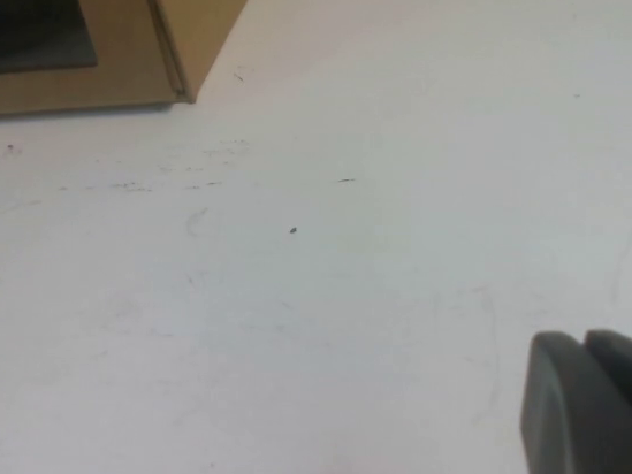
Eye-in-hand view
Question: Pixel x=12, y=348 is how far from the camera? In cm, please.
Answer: About 33.2 centimeters from the camera.

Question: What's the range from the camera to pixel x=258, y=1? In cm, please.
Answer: The camera is 62.7 centimeters from pixel x=258, y=1.

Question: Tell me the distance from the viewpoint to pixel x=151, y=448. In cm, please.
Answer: Its depth is about 27.5 centimeters.

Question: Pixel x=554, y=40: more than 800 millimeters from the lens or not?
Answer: No.

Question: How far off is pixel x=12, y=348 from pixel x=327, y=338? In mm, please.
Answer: I get 153 millimeters.

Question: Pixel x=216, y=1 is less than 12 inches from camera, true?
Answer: No.

